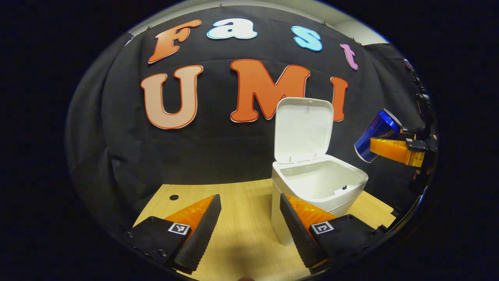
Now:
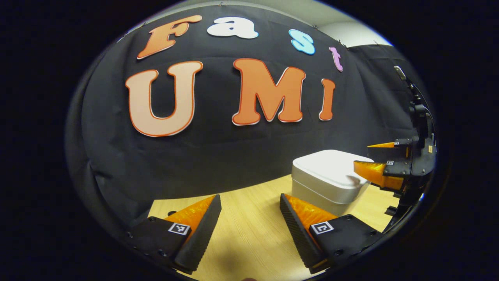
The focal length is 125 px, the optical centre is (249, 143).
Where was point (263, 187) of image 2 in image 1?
[262, 183]
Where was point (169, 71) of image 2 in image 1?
[175, 74]
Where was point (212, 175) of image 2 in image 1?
[213, 166]
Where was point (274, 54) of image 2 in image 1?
[274, 53]
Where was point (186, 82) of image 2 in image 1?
[189, 83]
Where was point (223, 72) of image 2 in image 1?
[222, 74]
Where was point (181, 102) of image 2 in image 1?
[186, 101]
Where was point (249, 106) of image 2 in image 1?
[247, 104]
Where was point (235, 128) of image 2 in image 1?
[234, 125]
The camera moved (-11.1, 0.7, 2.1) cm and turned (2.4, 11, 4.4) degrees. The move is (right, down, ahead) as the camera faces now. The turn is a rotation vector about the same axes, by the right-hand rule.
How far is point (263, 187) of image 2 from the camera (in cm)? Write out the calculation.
Match in image 1: (262, 183)
Lens distortion: too large to triangulate
Estimated depth ≈ 63.2 cm
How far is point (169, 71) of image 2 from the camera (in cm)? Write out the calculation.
Match in image 1: (175, 74)
Lens distortion: too large to triangulate
Estimated depth ≈ 29.3 cm
